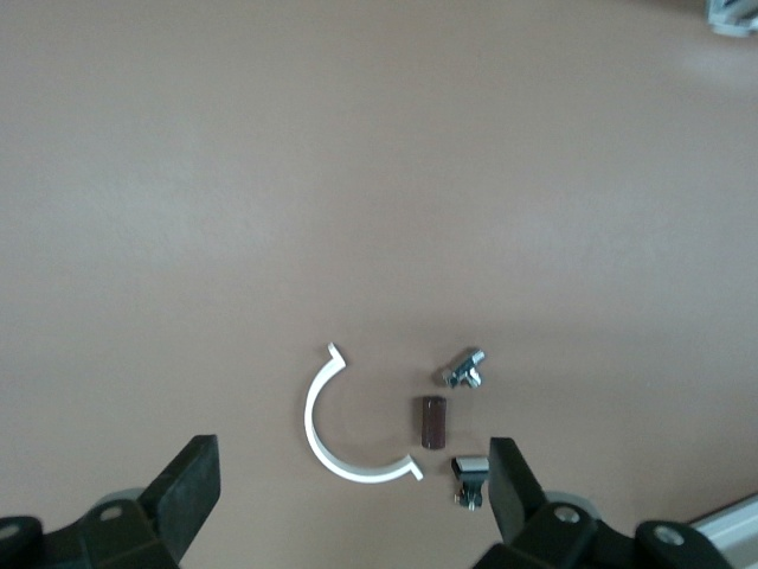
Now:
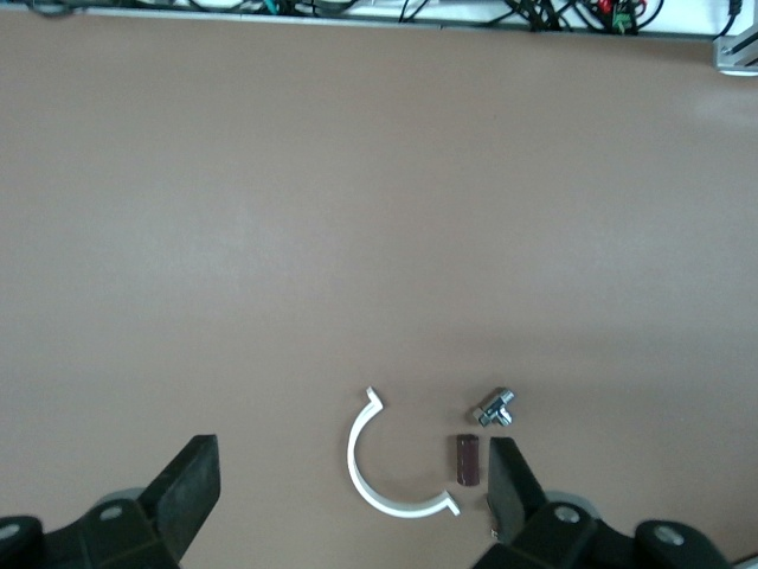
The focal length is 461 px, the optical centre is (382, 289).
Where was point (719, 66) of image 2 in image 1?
[711, 21]
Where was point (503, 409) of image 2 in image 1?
[473, 370]
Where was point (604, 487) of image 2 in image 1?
[569, 452]
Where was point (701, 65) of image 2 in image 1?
[694, 16]
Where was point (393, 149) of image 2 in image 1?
[368, 81]
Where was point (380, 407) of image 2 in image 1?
[342, 364]
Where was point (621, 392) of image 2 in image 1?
[592, 356]
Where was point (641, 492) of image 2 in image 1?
[604, 457]
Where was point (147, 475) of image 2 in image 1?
[73, 437]
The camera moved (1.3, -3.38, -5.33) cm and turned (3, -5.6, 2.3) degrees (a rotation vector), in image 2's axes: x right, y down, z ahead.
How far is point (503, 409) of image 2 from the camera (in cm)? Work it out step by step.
Same point in image 1: (473, 370)
Lens distortion: small
Without the rotation = (473, 370) rotated by (-3, 5.6, -2.3) degrees = (526, 393)
Parallax in x = 526 − 503 = 23 px
Pixels from centre = 526 − 382 = 144 px
Depth = (focal length × move right − pixels from centre × move ahead) ÷ parallax = (461 × 1.3 − 144 × (-5.33)) ÷ 23 = (599.3 − (-767.52)) ÷ 23 = 1366.82 ÷ 23 = 59.4 cm
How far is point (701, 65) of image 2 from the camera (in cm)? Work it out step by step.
Same point in image 1: (694, 16)
Lens distortion: small
Without the rotation = (694, 16) rotated by (-3, 5.6, -2.3) degrees = (742, 16)
Parallax in y = 16 − 65 = -49 px
Pixels from centre = 16 − 289 = -273 px
Depth = (focal length × move down − pixels from centre × move ahead) ÷ parallax = (461 × (-3.38) − (-273) × (-5.33)) ÷ (-49) = (-1558.18 − 1455.09) ÷ (-49) = -3013.27 ÷ (-49) = 61.5 cm
